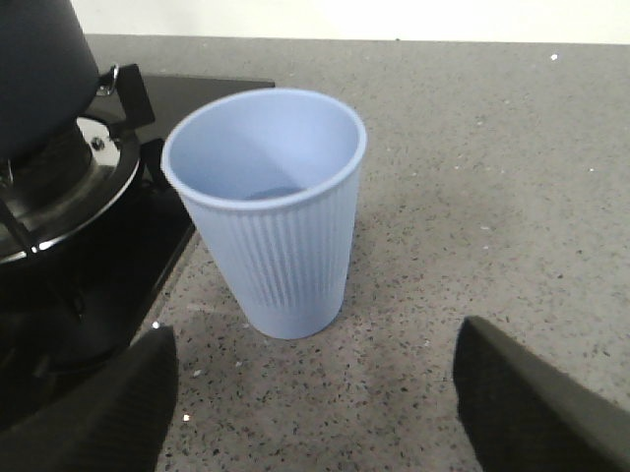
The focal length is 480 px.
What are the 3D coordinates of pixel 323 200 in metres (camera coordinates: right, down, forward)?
(0.002, -0.010, 0.177)

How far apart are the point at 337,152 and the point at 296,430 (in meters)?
0.13

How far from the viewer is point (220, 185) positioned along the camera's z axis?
233mm

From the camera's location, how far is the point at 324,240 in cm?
19.6

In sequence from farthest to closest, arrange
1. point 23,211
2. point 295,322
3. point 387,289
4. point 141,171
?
point 141,171 → point 23,211 → point 387,289 → point 295,322

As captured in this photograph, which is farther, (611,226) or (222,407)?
(611,226)

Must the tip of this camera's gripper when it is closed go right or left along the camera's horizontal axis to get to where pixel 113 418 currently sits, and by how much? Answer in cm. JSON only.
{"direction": "left", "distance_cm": 3.5}

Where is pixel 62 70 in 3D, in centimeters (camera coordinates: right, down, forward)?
(-14.9, -9.0, 28.2)

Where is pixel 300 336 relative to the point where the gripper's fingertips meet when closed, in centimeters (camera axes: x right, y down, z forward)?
(-1.0, 2.5, 13.1)

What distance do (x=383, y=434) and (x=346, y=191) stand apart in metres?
0.11

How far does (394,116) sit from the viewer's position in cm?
39.7

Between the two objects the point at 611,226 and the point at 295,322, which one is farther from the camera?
the point at 611,226

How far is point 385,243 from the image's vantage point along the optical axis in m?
0.30

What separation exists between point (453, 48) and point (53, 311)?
40.6 centimetres

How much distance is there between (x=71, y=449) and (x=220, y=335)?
191 millimetres

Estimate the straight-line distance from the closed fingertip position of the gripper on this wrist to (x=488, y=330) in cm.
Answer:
3.9

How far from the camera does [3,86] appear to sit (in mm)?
253

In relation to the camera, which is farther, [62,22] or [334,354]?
[62,22]

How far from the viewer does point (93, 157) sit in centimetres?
35.8

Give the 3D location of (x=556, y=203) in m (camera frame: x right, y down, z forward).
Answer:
(0.152, -0.015, 0.310)

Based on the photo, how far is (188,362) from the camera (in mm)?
246

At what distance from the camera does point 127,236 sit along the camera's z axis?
1.022 feet

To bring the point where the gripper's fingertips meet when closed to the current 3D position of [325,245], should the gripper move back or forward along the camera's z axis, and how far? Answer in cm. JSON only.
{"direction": "forward", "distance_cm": 8.2}

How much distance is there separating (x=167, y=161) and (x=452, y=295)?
0.539 feet

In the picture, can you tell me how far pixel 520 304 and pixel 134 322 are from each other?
0.21 m

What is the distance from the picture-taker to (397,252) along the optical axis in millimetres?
290

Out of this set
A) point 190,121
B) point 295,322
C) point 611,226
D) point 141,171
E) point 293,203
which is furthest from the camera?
point 141,171
